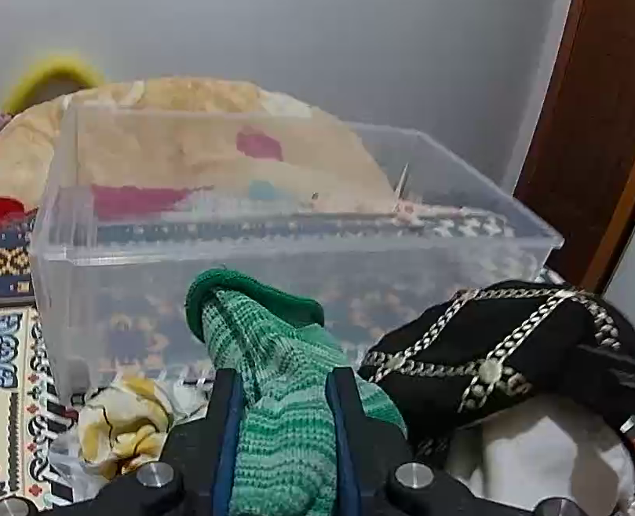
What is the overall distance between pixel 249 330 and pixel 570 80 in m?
2.45

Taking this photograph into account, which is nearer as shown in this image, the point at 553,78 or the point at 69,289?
the point at 69,289

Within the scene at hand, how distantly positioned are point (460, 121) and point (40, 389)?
2.23 metres

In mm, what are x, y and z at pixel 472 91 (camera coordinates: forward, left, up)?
(2077, -726, 771)

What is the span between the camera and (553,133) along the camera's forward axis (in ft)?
7.13

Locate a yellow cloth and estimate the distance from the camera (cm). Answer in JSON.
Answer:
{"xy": [122, 430], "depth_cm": 13.1}

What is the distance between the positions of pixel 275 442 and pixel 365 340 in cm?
14.2

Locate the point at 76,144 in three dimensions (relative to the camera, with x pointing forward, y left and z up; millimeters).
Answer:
(257, 143, 68)

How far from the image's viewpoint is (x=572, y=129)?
6.750ft

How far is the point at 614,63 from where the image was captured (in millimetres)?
1773

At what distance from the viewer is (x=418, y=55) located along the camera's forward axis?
185.6 cm

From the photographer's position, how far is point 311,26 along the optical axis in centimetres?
161.0

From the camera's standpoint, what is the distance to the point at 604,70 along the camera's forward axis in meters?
1.83

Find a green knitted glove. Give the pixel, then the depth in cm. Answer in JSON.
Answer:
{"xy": [283, 446], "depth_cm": 9.3}

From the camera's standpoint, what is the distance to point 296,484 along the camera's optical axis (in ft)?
0.28

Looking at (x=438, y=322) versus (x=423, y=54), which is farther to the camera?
(x=423, y=54)

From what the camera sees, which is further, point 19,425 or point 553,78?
point 553,78

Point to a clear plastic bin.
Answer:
(279, 242)

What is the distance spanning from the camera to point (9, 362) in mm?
188

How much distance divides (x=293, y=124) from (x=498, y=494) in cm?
26.1
